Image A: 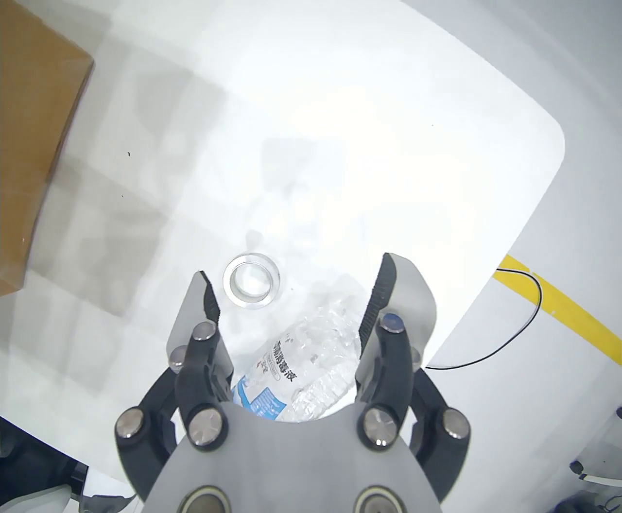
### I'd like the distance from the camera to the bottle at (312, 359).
Roughly 18.0 centimeters

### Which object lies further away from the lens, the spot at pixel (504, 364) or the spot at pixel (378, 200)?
The spot at pixel (504, 364)

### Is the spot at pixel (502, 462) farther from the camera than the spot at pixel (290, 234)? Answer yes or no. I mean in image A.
Yes

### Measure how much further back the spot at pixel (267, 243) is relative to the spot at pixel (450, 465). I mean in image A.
Roughly 14.5 centimeters

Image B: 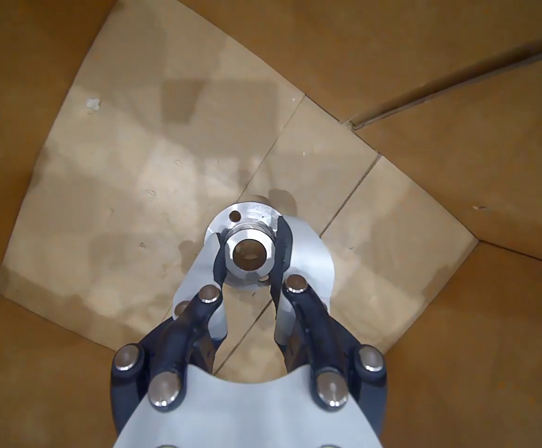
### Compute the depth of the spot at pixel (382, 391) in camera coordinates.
Roughly 6.9 centimeters

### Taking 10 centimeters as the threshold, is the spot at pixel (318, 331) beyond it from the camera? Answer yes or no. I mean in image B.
No

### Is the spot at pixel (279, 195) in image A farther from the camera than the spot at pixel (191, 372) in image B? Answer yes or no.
Yes

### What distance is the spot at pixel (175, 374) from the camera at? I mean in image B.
Roughly 6.1 centimeters

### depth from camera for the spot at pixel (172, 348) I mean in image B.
Roughly 6.8 centimeters

